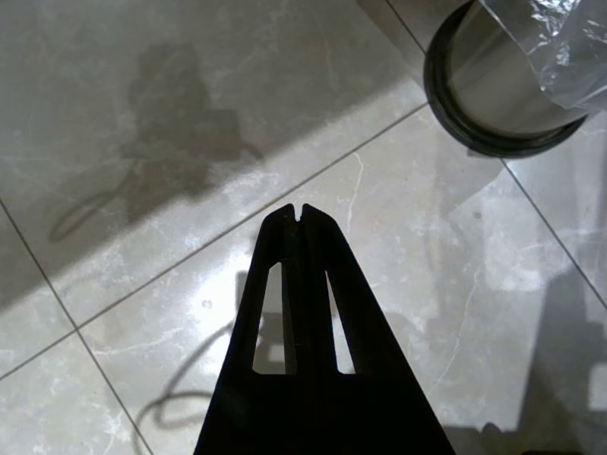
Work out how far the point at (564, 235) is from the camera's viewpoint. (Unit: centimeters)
70.3

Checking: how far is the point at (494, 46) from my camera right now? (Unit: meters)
0.577

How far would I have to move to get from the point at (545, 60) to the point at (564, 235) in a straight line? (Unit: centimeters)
34.7

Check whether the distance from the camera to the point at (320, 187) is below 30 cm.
Nope.

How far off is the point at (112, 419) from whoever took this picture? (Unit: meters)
0.623

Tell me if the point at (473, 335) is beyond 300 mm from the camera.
Yep.

